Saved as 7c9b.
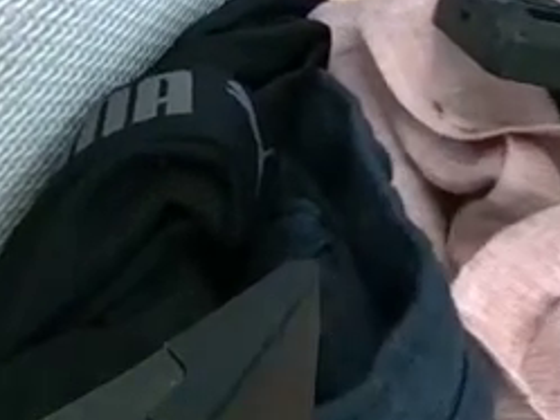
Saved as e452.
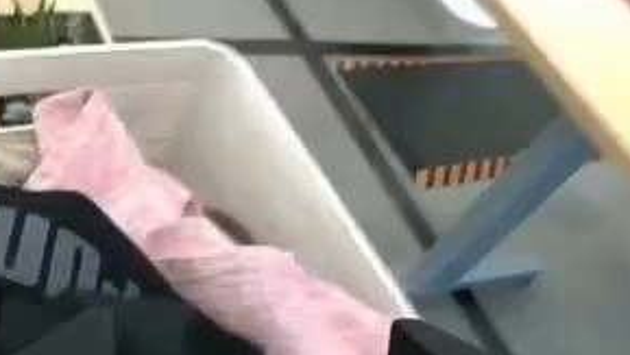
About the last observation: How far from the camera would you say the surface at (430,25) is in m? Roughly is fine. Approx. 2.67 m.
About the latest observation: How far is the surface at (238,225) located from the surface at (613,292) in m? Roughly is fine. Approx. 1.97 m.
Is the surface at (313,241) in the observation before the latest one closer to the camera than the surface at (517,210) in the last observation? Yes.
